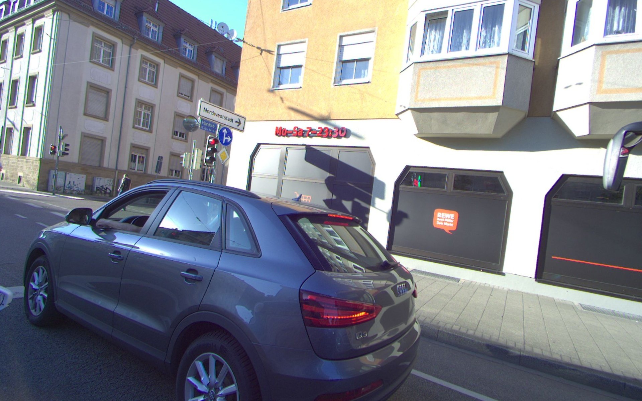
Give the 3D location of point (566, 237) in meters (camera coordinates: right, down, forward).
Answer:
(5.60, 0.62, 7.56)

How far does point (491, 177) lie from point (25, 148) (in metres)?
29.0

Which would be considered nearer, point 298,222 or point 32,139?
point 298,222

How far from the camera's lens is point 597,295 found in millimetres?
7174

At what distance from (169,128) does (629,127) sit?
30.2 meters

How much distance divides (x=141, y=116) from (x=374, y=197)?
23850 mm

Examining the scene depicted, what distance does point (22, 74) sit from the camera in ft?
76.2

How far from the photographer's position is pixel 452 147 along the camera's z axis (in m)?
8.77

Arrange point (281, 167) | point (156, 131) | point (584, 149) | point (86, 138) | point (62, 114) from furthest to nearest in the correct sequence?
point (156, 131) > point (86, 138) > point (62, 114) > point (281, 167) > point (584, 149)

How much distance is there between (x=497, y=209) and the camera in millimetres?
8276

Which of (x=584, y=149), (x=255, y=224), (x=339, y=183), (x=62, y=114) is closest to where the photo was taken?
(x=255, y=224)

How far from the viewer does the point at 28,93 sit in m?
22.7

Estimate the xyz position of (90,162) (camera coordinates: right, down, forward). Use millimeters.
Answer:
(-16526, -3210, 23483)

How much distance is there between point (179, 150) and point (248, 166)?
19664 mm

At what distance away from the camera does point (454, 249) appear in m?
8.69

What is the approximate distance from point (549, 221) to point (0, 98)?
117 ft

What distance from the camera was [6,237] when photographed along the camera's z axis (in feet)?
23.2

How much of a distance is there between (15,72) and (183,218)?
31.7 m

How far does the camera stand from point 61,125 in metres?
21.6

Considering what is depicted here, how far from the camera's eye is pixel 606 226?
7.21 m

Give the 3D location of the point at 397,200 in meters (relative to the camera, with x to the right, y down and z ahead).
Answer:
(2.16, -0.25, 9.50)

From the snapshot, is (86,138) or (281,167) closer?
(281,167)

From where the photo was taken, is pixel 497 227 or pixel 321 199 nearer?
pixel 497 227
